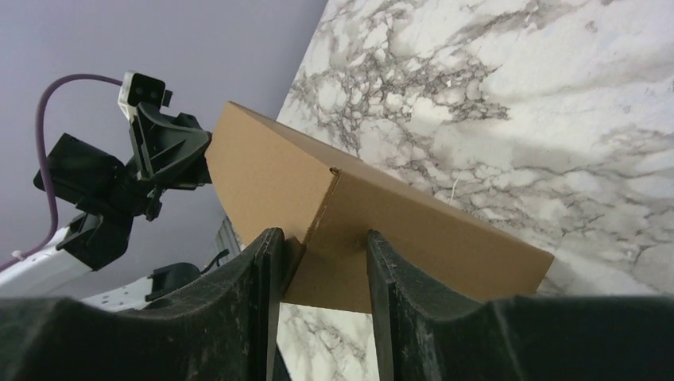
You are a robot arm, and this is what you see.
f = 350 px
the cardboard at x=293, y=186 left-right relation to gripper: left
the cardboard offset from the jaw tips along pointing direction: 2.1 cm
